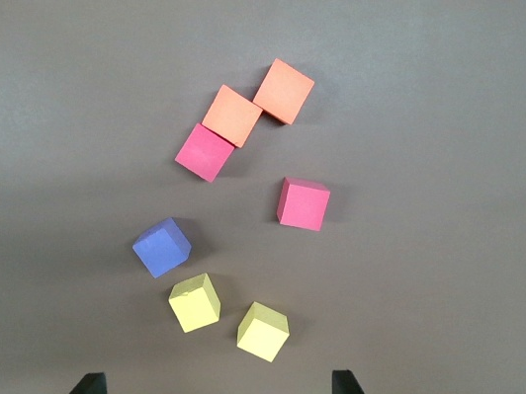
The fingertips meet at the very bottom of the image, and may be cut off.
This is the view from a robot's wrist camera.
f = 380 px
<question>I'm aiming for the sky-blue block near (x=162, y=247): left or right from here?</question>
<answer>left</answer>
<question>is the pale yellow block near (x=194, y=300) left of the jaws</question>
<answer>yes</answer>
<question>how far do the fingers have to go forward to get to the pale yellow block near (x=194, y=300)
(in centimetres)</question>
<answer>42.0</answer>
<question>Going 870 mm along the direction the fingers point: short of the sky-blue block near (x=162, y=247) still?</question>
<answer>no</answer>
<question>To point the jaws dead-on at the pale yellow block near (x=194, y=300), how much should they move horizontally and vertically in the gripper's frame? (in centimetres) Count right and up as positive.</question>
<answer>-6.4, -8.5</answer>
